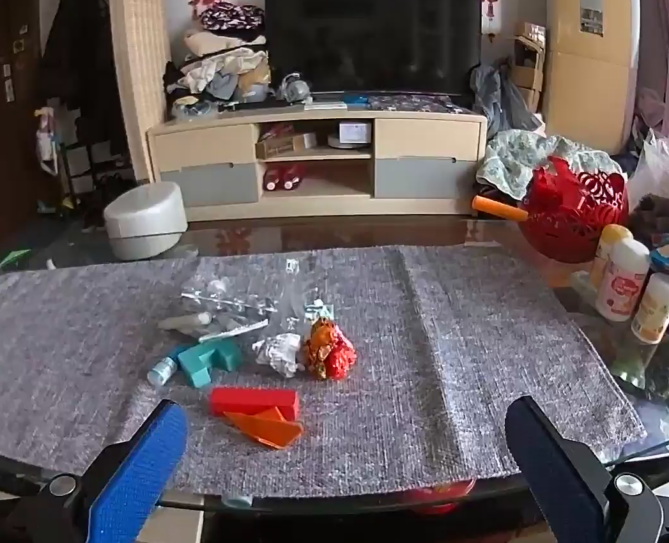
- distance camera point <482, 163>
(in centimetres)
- About 159.9 centimetres
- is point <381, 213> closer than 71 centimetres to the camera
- No
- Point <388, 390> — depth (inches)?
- About 14.2 inches
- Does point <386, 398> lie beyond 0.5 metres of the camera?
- No
